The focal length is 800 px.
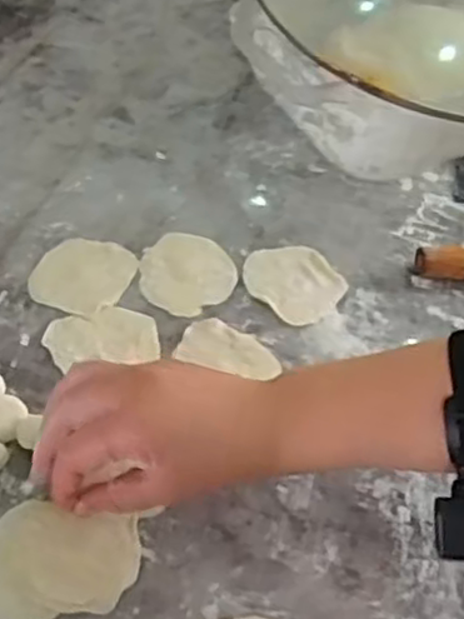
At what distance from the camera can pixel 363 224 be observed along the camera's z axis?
65.7cm

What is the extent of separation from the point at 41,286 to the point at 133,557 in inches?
8.02

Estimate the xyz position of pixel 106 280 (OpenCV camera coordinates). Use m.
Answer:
(-0.093, -0.022, 0.588)

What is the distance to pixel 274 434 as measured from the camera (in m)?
0.433

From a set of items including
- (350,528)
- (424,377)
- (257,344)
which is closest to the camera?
(424,377)

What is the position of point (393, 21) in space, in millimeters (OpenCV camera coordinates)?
(147, -264, 729)

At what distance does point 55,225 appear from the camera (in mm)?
610

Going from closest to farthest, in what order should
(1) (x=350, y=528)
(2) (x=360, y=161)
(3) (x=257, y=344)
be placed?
(1) (x=350, y=528)
(3) (x=257, y=344)
(2) (x=360, y=161)

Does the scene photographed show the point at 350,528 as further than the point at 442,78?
No

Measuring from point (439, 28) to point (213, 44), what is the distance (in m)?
0.210

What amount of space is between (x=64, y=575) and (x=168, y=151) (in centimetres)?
35.7

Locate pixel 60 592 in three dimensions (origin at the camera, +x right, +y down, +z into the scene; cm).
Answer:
(-9.7, 15.8, 45.9)

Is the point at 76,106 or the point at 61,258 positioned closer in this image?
the point at 61,258

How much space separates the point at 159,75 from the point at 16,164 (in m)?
0.164

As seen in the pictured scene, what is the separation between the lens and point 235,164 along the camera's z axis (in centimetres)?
67.8

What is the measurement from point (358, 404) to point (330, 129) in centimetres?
29.6

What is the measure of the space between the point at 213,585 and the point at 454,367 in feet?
0.613

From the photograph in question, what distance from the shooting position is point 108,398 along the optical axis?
0.445 m

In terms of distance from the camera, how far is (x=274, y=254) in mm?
624

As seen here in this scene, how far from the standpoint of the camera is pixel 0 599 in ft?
1.486

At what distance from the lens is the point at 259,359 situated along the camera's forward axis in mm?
568

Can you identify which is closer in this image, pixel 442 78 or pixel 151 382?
pixel 151 382

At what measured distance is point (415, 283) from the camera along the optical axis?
629mm
